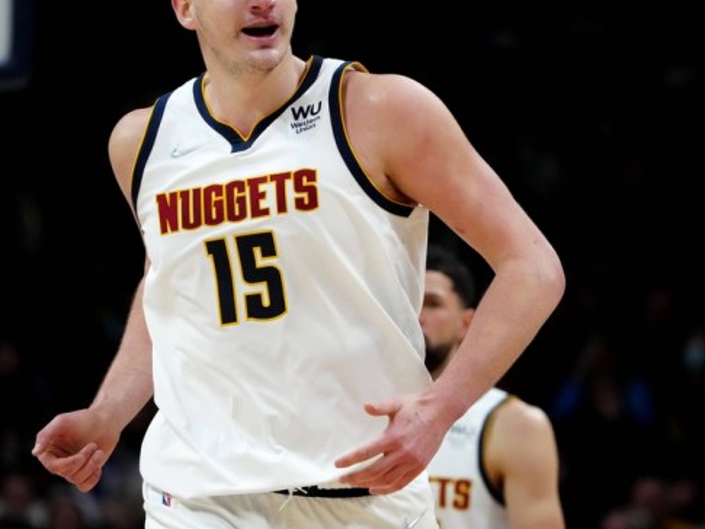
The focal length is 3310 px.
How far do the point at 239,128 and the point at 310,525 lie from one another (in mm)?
1156

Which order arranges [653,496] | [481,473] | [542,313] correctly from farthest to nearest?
[653,496] → [481,473] → [542,313]

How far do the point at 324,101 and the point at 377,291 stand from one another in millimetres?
566

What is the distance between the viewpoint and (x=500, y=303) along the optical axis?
25.8 ft

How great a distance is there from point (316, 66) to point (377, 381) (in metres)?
1.02

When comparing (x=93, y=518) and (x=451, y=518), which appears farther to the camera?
(x=93, y=518)

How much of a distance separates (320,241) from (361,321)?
0.23 m

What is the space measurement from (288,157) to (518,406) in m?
3.93

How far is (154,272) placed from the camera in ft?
28.7

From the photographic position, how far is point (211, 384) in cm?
841

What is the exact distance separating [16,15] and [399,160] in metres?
5.96

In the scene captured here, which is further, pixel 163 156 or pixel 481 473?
pixel 481 473

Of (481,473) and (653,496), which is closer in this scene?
(481,473)

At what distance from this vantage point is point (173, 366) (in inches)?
339

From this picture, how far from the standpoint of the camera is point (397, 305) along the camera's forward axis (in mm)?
8464

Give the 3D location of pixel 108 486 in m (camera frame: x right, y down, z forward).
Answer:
(-1.74, 1.58, 23.54)

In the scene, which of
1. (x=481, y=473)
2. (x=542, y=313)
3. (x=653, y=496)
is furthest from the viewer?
(x=653, y=496)

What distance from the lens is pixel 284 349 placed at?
828 cm

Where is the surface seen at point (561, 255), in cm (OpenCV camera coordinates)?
(163, -7, 2576)

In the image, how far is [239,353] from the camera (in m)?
8.33

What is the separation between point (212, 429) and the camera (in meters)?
8.37

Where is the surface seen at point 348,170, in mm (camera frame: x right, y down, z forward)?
(-11, -237, 8359)

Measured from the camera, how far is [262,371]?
8.30 meters
